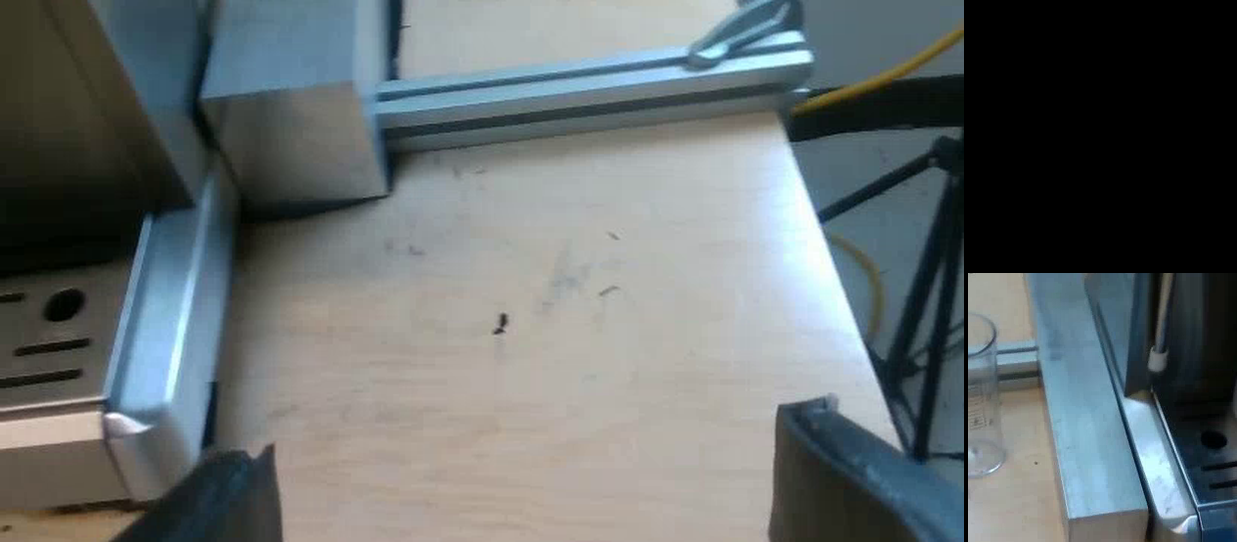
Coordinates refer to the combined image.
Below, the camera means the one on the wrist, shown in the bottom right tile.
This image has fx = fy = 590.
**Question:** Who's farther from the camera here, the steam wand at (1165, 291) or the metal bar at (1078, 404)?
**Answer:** That's the metal bar.

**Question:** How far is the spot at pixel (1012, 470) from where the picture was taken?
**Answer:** The camera is 0.453 meters from the spot at pixel (1012, 470).

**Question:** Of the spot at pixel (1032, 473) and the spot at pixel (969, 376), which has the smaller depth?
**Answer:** I'd say the spot at pixel (969, 376).

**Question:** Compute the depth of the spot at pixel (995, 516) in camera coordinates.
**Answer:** That's 0.422 meters.

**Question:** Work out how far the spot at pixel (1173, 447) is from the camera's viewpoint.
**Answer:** Roughly 0.394 meters from the viewpoint.

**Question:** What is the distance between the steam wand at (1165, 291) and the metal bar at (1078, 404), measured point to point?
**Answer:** Roughly 0.107 meters in a straight line.

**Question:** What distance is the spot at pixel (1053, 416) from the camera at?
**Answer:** Around 0.425 meters.

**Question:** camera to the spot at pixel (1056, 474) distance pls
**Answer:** Close to 0.418 meters.

